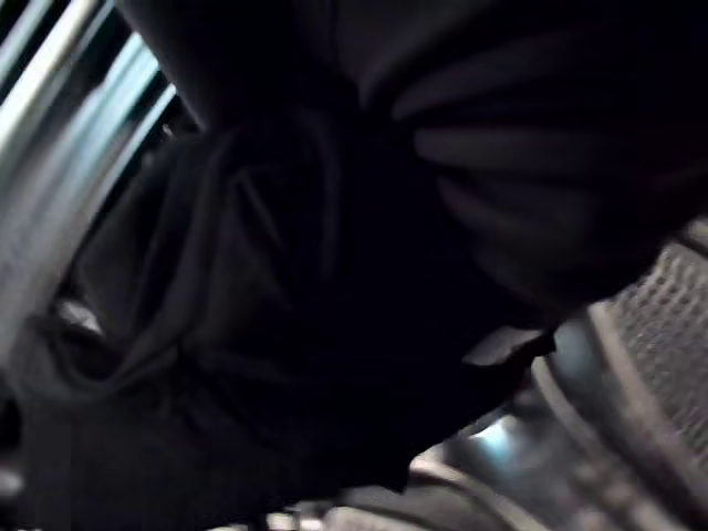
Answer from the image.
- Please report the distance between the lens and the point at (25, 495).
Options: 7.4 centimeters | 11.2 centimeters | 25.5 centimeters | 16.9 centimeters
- 11.2 centimeters
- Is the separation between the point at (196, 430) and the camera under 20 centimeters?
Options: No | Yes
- Yes
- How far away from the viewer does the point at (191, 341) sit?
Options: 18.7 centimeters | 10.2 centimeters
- 10.2 centimeters
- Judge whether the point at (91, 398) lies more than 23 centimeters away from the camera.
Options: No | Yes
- No
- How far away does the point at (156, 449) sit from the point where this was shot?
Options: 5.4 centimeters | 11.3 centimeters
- 11.3 centimeters
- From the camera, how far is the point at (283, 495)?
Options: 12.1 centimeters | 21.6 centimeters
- 12.1 centimeters
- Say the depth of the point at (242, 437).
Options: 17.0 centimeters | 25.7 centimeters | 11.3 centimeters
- 11.3 centimeters
